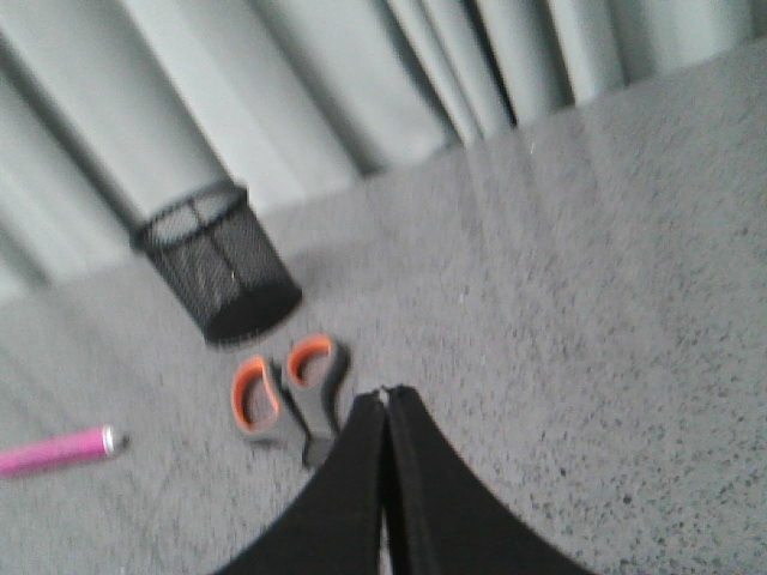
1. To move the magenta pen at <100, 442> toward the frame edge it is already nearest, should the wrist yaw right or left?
Right.
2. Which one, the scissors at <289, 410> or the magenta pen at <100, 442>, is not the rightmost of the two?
The magenta pen.
